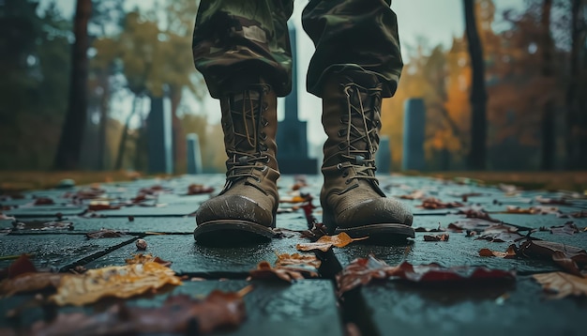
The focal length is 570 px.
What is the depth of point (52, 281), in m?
0.56
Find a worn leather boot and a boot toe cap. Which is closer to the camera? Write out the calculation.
Worn leather boot: at (357, 161), depth ≈ 85.9 cm
Boot toe cap: at (234, 210), depth ≈ 75.2 cm
Depths: 75.2 < 85.9
Closer: boot toe cap
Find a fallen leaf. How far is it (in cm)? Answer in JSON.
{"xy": [415, 273], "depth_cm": 56.8}
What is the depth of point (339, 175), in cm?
87.2
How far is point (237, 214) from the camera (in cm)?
75.1
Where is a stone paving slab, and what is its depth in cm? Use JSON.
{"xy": [203, 255], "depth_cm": 68.8}
